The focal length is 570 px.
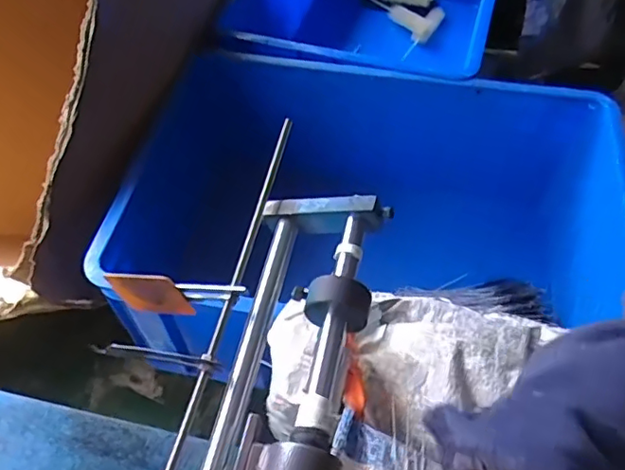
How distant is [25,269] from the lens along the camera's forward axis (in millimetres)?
649

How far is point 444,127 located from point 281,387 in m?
0.48

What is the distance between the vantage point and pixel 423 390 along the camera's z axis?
17.37 inches

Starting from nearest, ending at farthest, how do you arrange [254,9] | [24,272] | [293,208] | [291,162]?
[293,208], [24,272], [291,162], [254,9]

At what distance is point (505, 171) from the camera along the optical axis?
2.974 ft

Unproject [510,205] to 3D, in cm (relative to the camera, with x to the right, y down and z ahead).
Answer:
(33.4, -5.0, 96.6)

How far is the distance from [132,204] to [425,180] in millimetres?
488

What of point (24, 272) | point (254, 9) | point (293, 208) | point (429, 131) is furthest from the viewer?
point (254, 9)

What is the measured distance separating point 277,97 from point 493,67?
0.86 m

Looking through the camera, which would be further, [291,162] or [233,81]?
[291,162]

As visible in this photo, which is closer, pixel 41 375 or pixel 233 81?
pixel 233 81

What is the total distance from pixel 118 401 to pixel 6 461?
706mm

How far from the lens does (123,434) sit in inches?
16.87

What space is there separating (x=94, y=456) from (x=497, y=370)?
305 millimetres

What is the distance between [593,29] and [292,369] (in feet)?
3.68

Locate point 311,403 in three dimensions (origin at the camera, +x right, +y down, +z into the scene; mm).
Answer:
(-1, 94, 323)

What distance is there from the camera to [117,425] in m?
0.43

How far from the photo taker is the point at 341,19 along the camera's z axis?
1331 millimetres

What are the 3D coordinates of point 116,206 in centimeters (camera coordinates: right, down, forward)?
(-24.2, -3.6, 70.2)

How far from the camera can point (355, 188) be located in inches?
38.95

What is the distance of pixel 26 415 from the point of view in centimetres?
43.9

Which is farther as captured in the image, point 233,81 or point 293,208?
point 233,81

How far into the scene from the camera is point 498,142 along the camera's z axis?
2.802 feet
